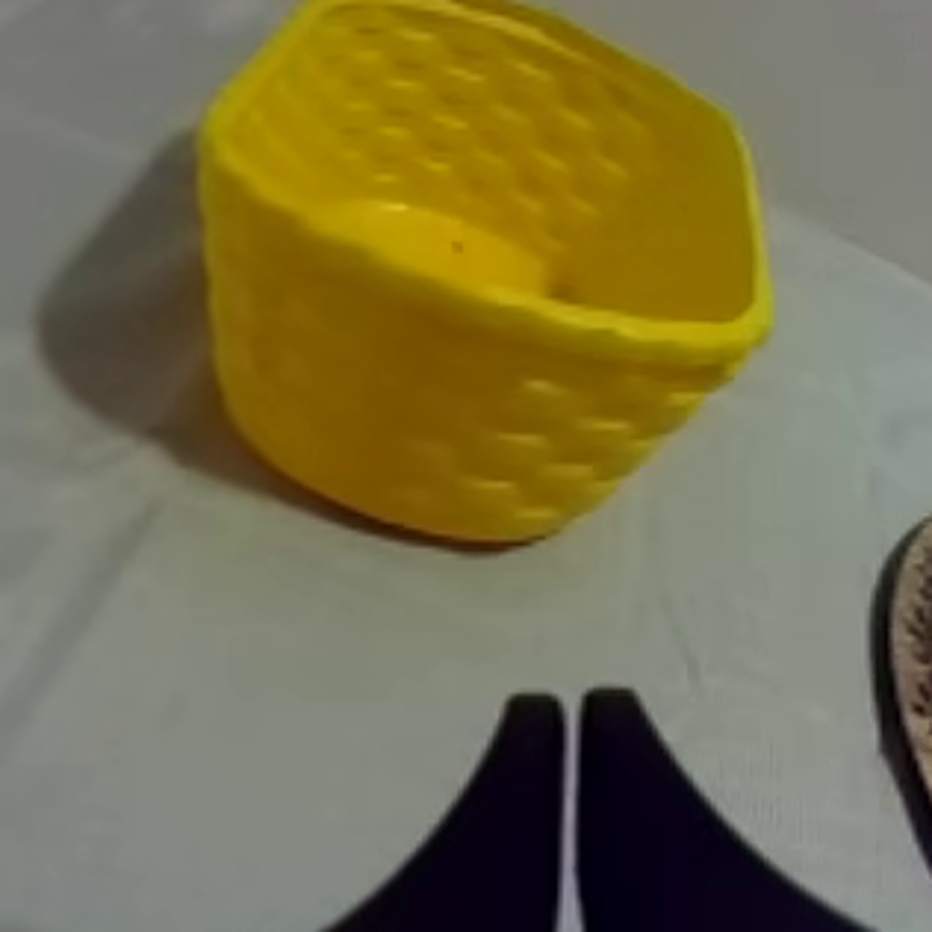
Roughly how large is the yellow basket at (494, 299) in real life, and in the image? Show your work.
Real span ≈ 17.6 cm
Edge pixels: (204, 129), (703, 396)
Apparent span = sqrt((703 - 204)^2 + (396 - 129)^2) = 566 px
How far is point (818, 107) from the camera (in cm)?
65.7
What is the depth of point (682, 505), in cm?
46.7
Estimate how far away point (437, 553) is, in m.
0.402
